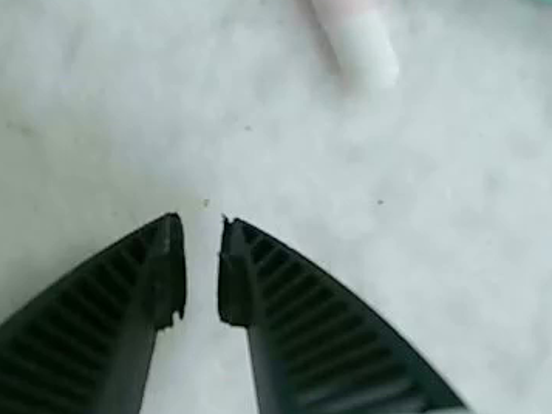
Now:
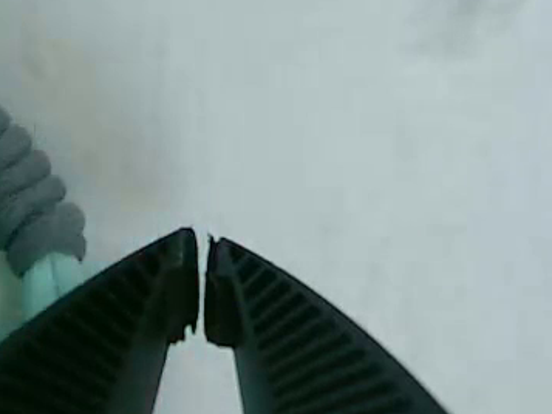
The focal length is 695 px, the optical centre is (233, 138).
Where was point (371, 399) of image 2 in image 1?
on the gripper
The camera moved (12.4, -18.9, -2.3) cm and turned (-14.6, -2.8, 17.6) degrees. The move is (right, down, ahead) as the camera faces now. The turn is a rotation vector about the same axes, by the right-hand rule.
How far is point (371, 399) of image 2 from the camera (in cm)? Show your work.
Same point in image 1: it moves with the camera, so can't triangulate
Depth by eye ≈ 9.0 cm
